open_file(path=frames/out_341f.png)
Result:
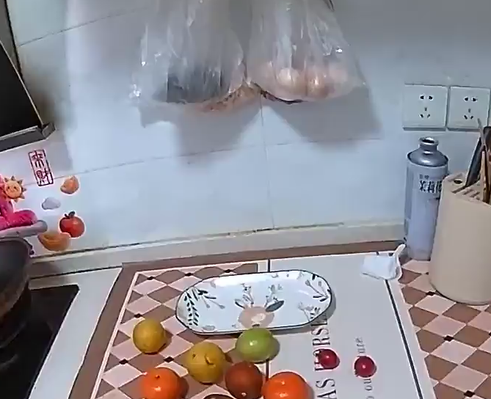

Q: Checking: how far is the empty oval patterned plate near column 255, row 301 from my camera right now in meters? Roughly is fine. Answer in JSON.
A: {"value_m": 0.81}
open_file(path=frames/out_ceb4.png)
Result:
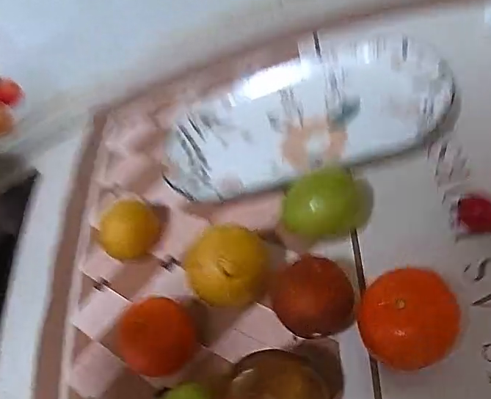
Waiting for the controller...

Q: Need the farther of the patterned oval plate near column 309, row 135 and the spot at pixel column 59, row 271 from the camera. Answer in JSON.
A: {"value": "spot at pixel column 59, row 271"}
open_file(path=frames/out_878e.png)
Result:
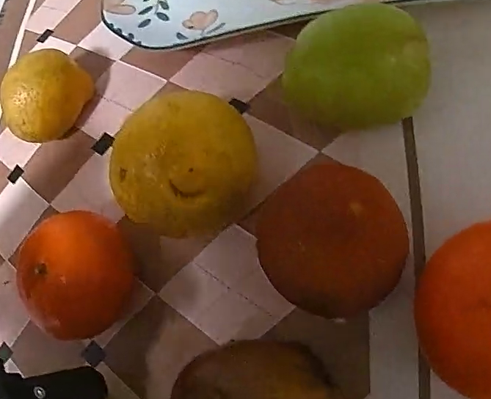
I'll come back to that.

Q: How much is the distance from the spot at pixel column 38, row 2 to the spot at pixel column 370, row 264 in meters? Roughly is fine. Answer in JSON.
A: {"value_m": 0.37}
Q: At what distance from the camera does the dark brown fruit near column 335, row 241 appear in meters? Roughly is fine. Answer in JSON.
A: {"value_m": 0.14}
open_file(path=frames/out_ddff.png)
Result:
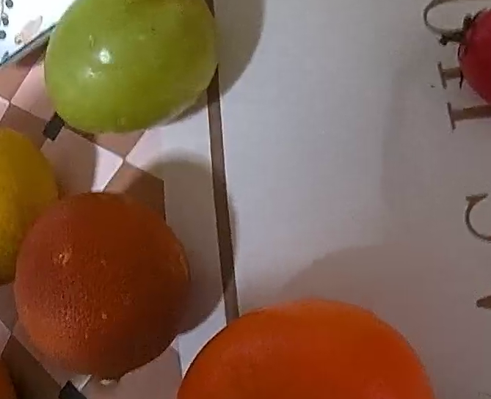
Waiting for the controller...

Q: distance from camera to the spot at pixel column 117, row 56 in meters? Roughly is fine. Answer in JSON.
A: {"value_m": 0.12}
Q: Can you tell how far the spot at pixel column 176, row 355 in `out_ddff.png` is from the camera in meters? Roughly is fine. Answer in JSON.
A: {"value_m": 0.15}
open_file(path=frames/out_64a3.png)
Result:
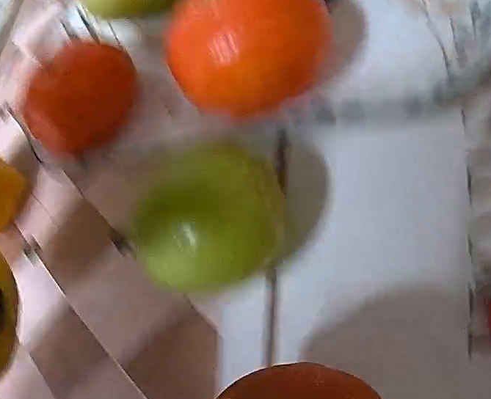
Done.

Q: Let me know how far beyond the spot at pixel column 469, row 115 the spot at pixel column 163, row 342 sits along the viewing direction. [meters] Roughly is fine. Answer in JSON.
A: {"value_m": 0.03}
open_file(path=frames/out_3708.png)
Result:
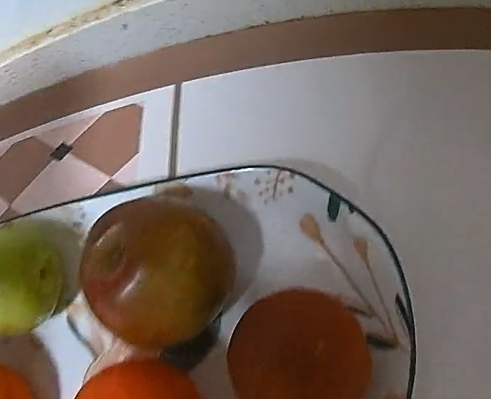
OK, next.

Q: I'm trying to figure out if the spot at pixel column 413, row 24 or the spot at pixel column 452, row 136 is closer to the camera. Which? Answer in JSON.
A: {"value": "spot at pixel column 452, row 136"}
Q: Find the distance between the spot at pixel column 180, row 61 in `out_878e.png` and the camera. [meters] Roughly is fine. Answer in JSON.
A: {"value_m": 0.25}
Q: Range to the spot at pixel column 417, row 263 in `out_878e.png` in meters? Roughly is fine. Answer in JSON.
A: {"value_m": 0.17}
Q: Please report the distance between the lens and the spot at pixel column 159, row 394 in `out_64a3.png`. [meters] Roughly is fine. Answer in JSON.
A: {"value_m": 0.18}
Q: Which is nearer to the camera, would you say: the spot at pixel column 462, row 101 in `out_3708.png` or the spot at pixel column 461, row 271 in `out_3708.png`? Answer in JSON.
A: {"value": "spot at pixel column 461, row 271 in `out_3708.png`"}
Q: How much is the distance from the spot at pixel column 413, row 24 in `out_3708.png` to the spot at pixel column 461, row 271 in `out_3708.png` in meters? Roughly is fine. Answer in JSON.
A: {"value_m": 0.16}
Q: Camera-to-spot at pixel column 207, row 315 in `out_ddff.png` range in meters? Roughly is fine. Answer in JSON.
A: {"value_m": 0.14}
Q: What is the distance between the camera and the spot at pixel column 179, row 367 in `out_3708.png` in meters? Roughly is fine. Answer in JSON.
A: {"value_m": 0.20}
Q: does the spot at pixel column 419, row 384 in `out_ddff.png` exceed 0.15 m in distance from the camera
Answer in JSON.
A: {"value": false}
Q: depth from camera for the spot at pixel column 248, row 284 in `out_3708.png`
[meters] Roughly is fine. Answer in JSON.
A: {"value_m": 0.21}
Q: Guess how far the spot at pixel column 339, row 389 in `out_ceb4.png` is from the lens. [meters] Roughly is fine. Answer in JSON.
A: {"value_m": 0.27}
